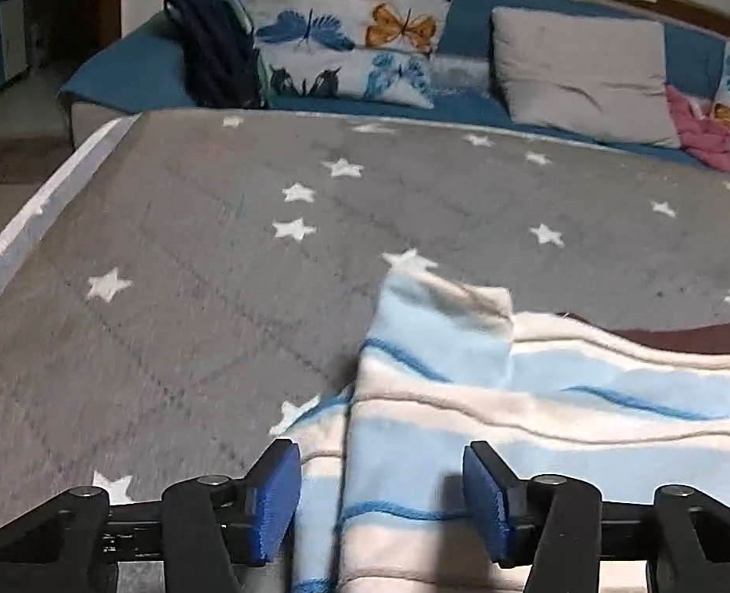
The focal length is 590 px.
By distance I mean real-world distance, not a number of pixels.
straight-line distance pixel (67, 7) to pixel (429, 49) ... 2.525 m
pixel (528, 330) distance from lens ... 0.239 m
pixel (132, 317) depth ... 0.256 m
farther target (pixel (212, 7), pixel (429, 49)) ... pixel (429, 49)
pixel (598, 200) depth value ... 0.410 m
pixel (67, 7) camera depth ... 2.854 m
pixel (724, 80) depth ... 1.672 m
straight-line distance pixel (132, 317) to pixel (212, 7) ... 1.116 m
